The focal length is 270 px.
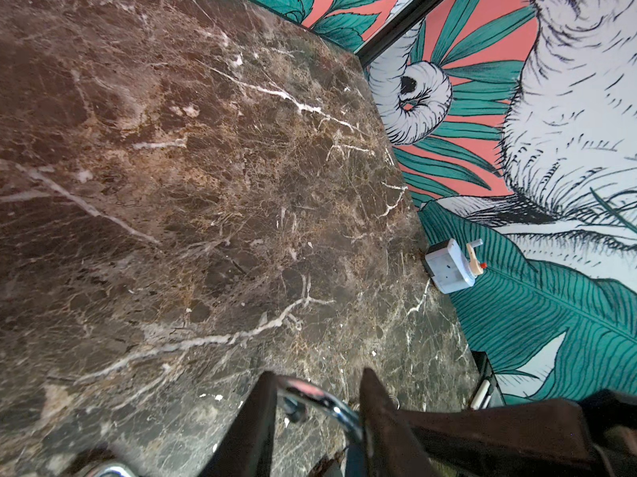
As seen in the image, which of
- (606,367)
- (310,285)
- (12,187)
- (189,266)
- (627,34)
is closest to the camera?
(12,187)

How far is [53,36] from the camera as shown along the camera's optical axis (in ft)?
0.60

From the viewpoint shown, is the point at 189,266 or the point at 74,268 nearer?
the point at 74,268

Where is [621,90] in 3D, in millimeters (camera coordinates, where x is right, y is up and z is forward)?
(483, 222, 429)

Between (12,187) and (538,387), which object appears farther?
(538,387)

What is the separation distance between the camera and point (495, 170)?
0.55 m

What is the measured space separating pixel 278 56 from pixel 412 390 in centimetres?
48.5

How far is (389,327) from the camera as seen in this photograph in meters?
0.39

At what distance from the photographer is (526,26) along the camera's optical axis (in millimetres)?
476

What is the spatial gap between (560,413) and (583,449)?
1.1 cm

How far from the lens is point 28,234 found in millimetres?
151

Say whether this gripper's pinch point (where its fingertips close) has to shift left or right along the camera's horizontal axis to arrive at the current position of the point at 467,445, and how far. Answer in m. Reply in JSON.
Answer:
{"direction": "right", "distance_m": 0.060}

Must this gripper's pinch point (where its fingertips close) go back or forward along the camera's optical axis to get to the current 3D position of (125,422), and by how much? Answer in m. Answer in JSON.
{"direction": "forward", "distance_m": 0.066}

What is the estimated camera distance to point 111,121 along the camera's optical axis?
19.6 cm

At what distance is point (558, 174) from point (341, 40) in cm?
49.6

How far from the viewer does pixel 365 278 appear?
0.38m

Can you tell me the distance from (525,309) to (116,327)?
70.4 cm

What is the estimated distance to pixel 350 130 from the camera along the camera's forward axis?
0.47 m

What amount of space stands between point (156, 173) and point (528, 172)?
2.049 feet

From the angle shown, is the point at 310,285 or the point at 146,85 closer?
the point at 146,85

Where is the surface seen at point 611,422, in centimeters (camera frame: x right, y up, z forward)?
(11.3, -6.6, 10.8)

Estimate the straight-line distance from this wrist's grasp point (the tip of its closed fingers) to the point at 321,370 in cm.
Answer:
20.1

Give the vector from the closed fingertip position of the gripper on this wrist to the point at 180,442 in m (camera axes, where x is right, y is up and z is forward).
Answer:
(-0.089, -0.078, 0.084)

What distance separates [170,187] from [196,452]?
182mm

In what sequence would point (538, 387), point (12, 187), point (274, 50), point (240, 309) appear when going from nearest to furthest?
point (12, 187), point (240, 309), point (274, 50), point (538, 387)

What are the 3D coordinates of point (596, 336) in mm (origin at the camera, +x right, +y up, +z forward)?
(525, -172, 522)

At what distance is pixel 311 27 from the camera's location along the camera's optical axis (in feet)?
1.68
